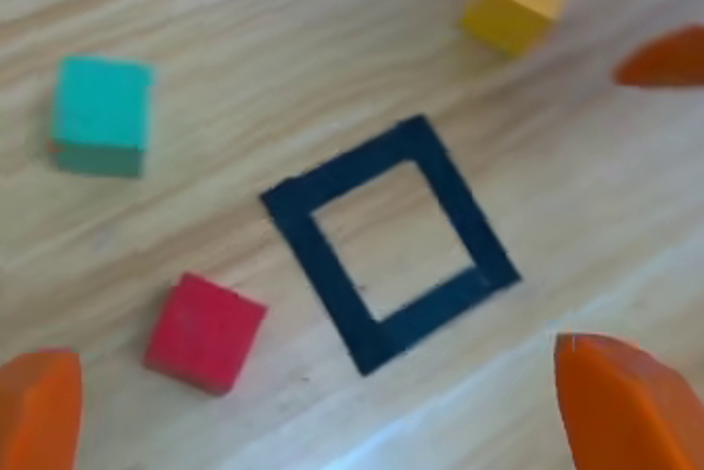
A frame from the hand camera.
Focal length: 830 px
The real-world width of the teal-green cube near (101, 101) is close to 39 millimeters.
The real-world width of the red cube near (209, 324) is close to 40 millimeters.
The Euclidean distance from the yellow cube near (514, 11) to the red cube near (209, 324) measures 226 millimeters.
